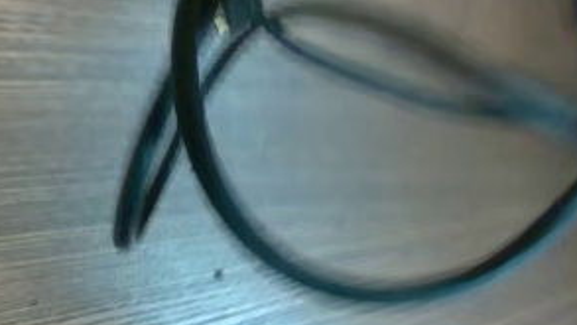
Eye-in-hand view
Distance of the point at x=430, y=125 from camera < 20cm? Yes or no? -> no
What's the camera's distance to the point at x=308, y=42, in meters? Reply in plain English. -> The estimated depth of the point at x=308, y=42 from the camera is 0.33m.
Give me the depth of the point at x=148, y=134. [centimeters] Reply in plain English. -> From the viewpoint of this photo, the point at x=148, y=134 is 28cm away.
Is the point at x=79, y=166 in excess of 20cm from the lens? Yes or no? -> yes
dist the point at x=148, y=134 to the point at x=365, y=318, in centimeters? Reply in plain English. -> The estimated distance from the point at x=365, y=318 to the point at x=148, y=134 is 23cm.
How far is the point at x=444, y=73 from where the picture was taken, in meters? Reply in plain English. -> The distance from the camera to the point at x=444, y=73 is 0.42m.
